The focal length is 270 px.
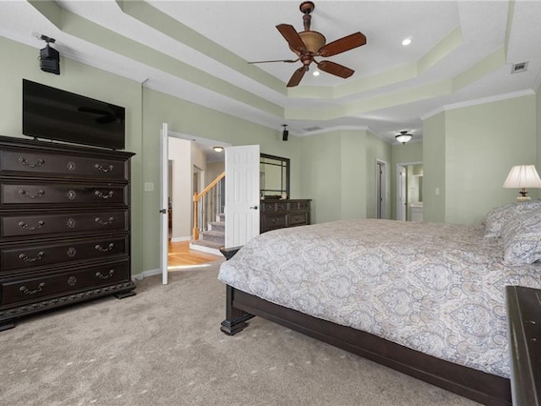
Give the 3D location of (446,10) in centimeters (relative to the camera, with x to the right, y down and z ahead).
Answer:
(180, -197, 269)

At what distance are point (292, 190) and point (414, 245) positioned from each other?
4858 mm

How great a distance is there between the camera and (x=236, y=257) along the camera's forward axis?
2.11 meters

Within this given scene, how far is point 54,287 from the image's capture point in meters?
2.48

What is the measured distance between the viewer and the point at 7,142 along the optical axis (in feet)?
7.36

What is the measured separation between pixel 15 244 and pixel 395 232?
3.10 meters

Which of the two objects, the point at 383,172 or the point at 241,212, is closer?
the point at 241,212

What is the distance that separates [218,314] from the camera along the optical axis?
2502 mm

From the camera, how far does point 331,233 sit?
81.0 inches

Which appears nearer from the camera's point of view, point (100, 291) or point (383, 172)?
point (100, 291)

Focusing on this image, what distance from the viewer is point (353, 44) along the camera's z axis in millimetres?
2642

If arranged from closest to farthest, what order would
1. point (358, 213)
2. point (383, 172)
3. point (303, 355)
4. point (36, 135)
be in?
1. point (303, 355)
2. point (36, 135)
3. point (358, 213)
4. point (383, 172)

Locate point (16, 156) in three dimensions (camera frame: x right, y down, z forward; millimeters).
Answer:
(-2074, -378, 2308)

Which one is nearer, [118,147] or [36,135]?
[36,135]

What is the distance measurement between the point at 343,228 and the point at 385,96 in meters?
3.14

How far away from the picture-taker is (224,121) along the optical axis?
4.80 m

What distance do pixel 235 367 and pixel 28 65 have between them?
3.38 metres

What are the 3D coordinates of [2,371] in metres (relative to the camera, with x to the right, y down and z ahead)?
(-1.62, 1.02, 1.71)

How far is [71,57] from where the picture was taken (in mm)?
3013

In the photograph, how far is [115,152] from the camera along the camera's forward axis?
2852mm

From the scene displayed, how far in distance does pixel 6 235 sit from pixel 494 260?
3335 mm

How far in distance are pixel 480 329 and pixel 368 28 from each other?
3.19 meters

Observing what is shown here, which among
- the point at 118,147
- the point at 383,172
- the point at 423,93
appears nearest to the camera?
the point at 118,147
